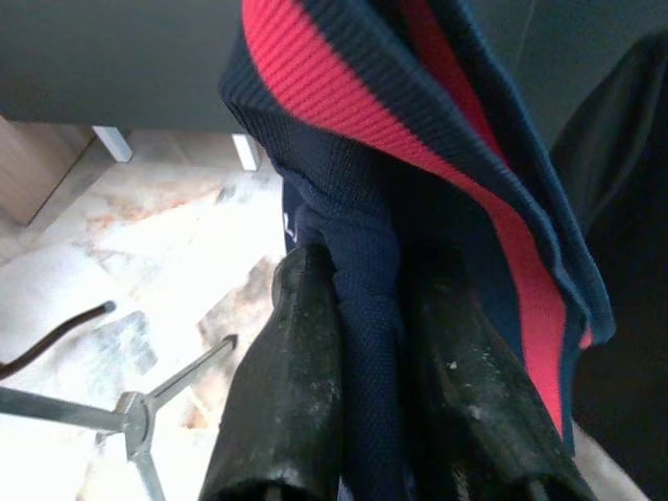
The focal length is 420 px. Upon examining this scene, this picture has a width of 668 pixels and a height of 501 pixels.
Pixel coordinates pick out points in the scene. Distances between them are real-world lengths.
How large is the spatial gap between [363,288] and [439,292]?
0.041ft

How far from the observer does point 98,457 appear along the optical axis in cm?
75.2

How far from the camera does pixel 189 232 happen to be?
3.302 feet

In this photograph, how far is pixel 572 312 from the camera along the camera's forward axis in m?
0.10

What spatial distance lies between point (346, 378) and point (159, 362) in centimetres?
87.3

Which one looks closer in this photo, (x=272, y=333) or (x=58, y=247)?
(x=272, y=333)

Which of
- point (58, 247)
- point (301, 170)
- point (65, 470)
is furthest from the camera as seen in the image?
point (58, 247)

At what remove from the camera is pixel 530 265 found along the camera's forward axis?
0.286 feet

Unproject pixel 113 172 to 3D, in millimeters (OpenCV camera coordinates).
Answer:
(-612, -227, 1150)

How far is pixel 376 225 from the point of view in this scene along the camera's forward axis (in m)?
0.07

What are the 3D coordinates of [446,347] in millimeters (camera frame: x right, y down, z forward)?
(16, 13, 60)

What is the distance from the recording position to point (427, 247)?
0.263 feet

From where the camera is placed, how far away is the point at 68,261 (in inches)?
39.19

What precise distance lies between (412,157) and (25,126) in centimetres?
126.4

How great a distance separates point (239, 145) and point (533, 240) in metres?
1.01

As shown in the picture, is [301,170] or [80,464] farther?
[80,464]

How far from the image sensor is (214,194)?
1.06 m

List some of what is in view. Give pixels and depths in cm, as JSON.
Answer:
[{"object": "navy fabric", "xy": [366, 209], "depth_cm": 7.4}]
